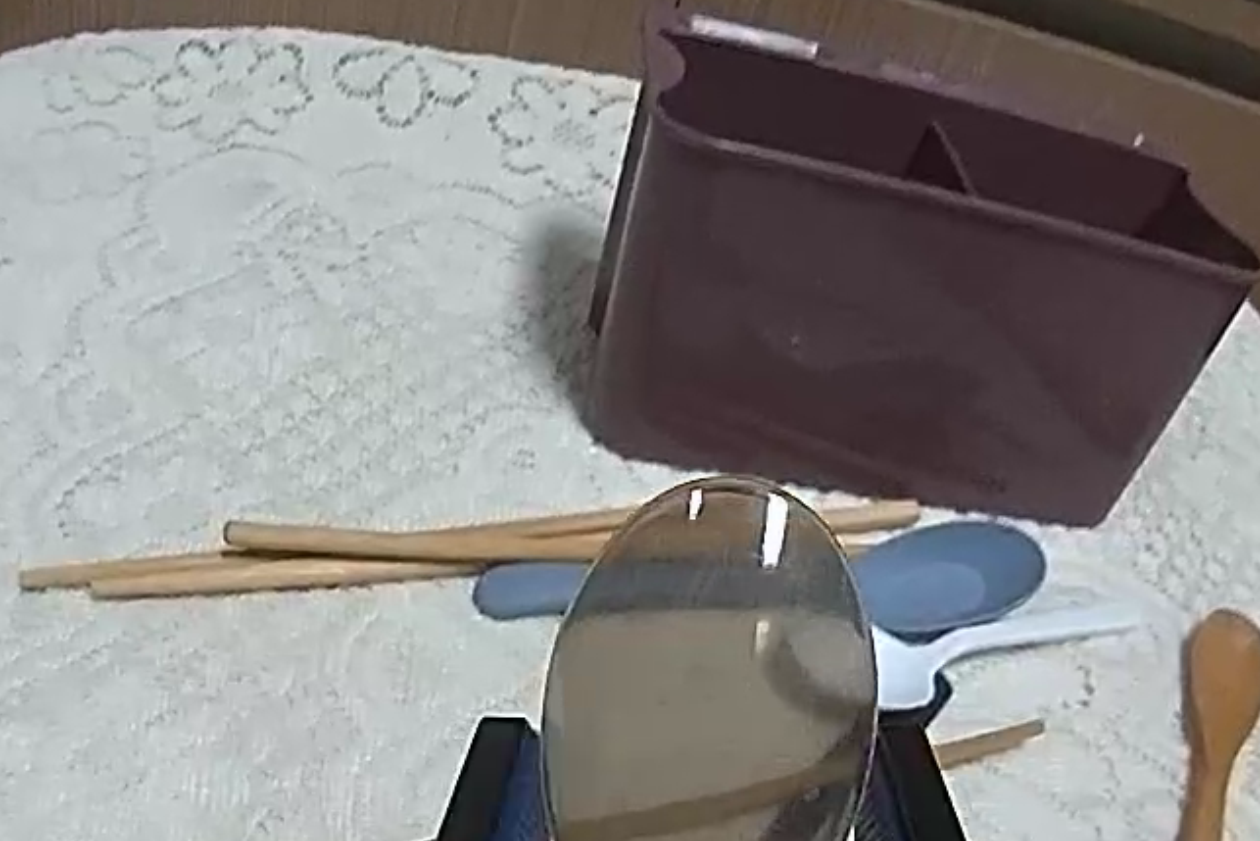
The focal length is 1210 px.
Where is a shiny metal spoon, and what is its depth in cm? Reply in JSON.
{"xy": [706, 722], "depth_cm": 12.5}
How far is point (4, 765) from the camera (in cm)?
22.7
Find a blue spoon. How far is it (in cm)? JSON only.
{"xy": [935, 581], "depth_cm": 33.5}
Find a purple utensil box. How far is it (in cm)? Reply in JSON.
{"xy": [880, 281], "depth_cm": 32.1}
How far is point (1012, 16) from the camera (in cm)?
51.1
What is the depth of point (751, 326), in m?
0.329
